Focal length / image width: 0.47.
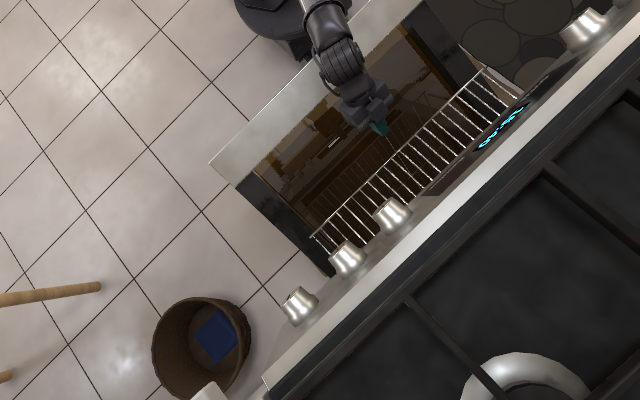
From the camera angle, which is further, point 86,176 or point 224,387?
point 86,176

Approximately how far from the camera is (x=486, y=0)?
4.080ft

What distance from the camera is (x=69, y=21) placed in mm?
1651

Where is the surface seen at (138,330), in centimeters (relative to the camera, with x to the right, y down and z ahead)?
(-77.0, 55.3, 132.8)

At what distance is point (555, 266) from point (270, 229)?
42.95 inches

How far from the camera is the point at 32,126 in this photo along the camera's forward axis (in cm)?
159.7

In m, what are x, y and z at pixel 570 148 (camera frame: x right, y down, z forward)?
(0.225, -0.046, 0.282)

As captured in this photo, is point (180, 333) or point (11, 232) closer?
point (180, 333)

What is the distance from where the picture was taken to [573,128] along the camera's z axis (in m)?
0.25

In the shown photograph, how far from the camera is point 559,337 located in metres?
0.26

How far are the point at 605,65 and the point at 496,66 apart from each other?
1066 millimetres

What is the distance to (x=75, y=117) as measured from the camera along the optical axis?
1554 mm

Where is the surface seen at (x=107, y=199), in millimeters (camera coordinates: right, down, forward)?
(-984, -2, 1450)

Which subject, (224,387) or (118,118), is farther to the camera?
(118,118)

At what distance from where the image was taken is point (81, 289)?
1.30 metres

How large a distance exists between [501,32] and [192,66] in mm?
1324

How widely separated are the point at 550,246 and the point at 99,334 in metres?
1.68

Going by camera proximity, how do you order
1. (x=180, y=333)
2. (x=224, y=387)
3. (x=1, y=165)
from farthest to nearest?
(x=1, y=165), (x=180, y=333), (x=224, y=387)

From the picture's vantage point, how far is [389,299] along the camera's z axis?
258 mm

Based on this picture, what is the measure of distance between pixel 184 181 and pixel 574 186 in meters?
1.40

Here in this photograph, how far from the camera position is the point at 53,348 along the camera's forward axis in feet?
4.57

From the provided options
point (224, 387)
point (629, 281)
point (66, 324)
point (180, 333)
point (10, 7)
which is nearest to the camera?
point (629, 281)

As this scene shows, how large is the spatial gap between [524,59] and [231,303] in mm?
1469
